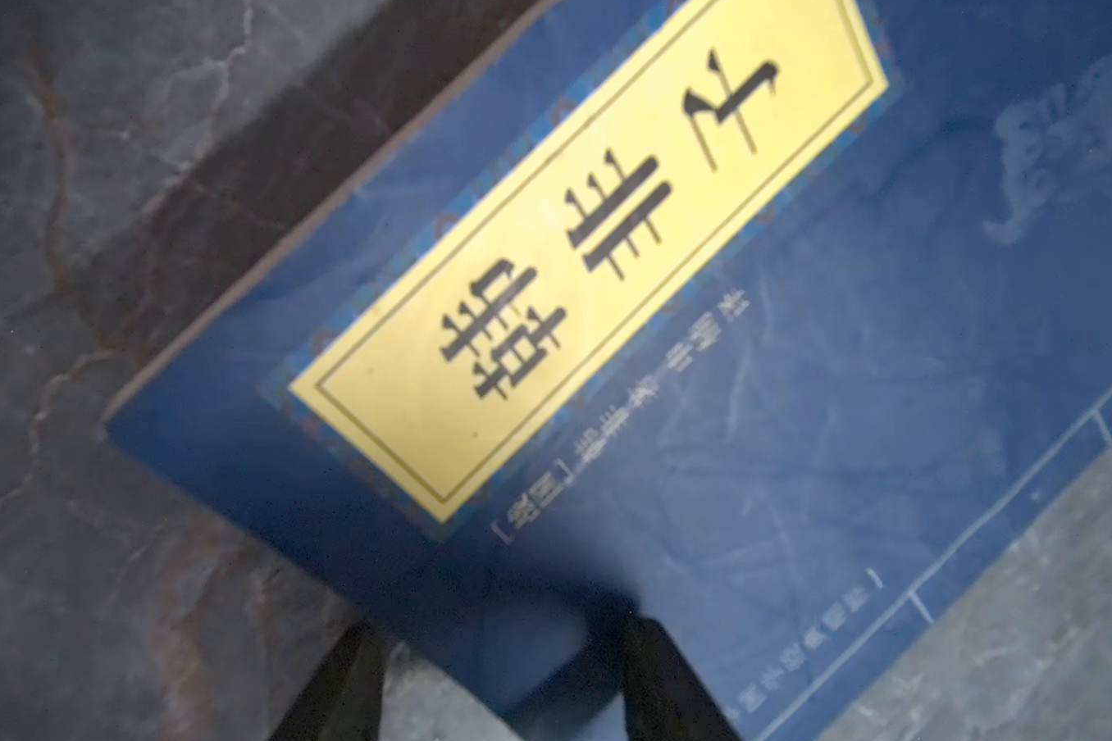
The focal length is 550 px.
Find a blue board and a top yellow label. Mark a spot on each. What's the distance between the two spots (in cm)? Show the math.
Blue board: pixel (988, 276), depth: about 9.6 cm
Top yellow label: pixel (512, 311), depth: about 7.8 cm
Difference across the image: about 8.4 cm
Depth difference = 9.6 - 7.8 = 1.8 cm
Straight-line distance = sqrt(difference across the image^2 + depth difference^2) = sqrt(8.4^2 + 1.8^2) = 8.6 cm
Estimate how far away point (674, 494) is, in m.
0.091
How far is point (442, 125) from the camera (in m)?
0.070
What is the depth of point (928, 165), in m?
0.089
